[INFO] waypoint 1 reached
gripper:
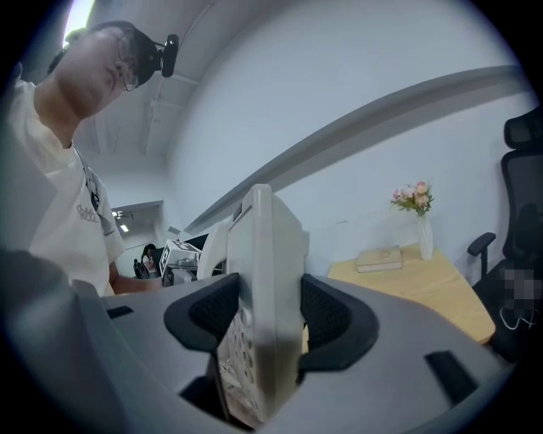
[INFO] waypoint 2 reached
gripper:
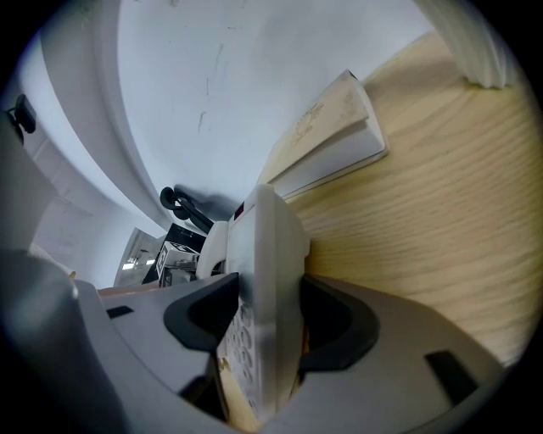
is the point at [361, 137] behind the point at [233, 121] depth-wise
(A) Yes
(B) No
B
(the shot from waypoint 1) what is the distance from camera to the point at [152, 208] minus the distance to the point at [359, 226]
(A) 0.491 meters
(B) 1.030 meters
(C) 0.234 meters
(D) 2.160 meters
D
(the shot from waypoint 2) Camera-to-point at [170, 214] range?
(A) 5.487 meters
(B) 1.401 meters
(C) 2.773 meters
B
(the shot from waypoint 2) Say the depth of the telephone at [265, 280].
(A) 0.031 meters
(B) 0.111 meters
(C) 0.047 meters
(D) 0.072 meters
D
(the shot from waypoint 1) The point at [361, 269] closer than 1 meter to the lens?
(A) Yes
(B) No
A
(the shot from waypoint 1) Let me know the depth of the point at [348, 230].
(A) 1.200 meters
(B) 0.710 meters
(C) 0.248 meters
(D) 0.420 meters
B
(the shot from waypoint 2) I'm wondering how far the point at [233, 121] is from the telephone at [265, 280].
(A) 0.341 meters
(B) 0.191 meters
A
